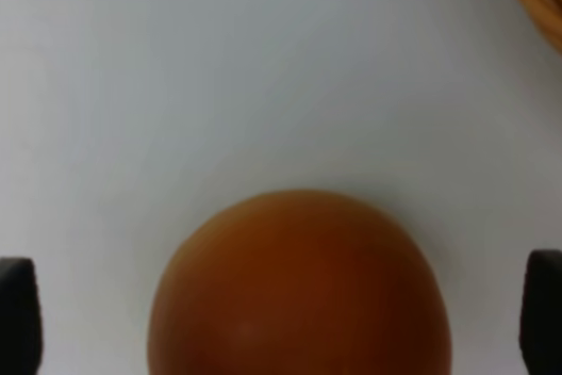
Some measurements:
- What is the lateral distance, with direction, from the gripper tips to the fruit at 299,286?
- About 0.2 inches right, I think.
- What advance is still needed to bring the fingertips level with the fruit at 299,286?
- Approximately 0.8 inches.
